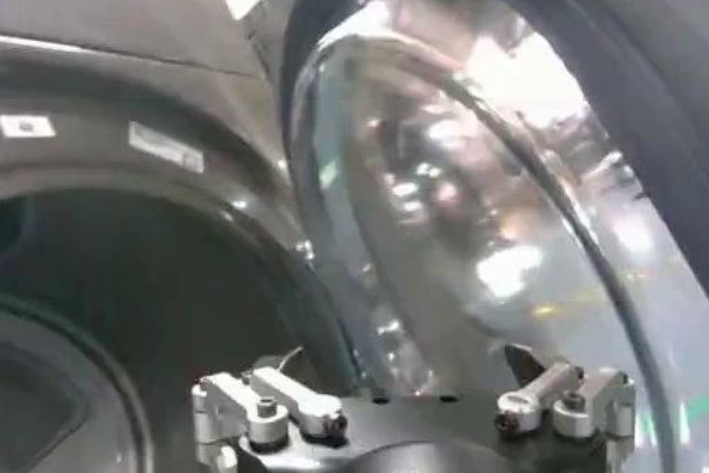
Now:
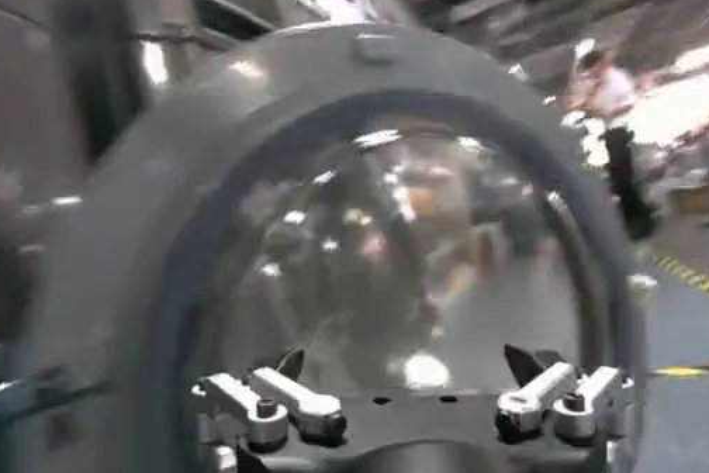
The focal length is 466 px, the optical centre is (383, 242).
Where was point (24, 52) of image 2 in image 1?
[269, 98]
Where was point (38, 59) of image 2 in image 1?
[274, 100]
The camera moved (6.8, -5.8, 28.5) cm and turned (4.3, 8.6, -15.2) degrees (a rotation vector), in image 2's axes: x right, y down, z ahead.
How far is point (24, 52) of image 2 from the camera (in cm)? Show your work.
In image 1: (269, 98)
Lens distortion: small
Without the rotation = (269, 98) rotated by (-4.3, -8.6, 15.2) degrees = (235, 95)
Shift in x = 235 - 24 = 211 px
Pixels from centre = 235 - 383 = -148 px
Depth = (focal length × move right - pixels from centre × move ahead) / shift = (466 × 6.8 - (-148) × 28.5) / 211 = (3168.8 - (-4218)) / 211 = 7386.8 / 211 = 35.0 cm
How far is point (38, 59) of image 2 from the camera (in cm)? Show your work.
In image 1: (274, 100)
Lens distortion: small
Without the rotation = (274, 100) rotated by (-4.3, -8.6, 15.2) degrees = (239, 99)
Shift in x = 239 - 38 = 201 px
Pixels from centre = 239 - 383 = -144 px
Depth = (focal length × move right - pixels from centre × move ahead) / shift = (466 × 6.8 - (-144) × 28.5) / 201 = (3168.8 - (-4104)) / 201 = 7272.8 / 201 = 36.2 cm
